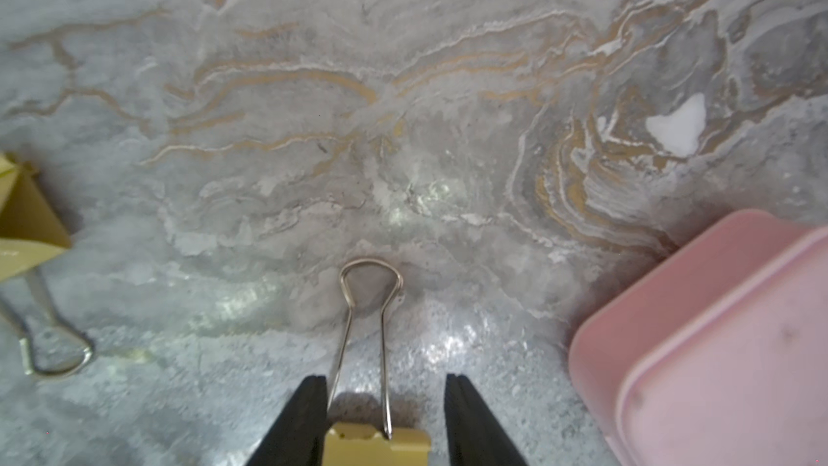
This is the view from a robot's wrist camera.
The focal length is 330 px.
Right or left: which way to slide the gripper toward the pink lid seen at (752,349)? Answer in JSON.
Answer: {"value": "right"}
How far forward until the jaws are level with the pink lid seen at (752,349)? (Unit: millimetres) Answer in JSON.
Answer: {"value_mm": 6}
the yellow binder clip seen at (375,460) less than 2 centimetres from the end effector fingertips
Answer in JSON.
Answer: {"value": false}
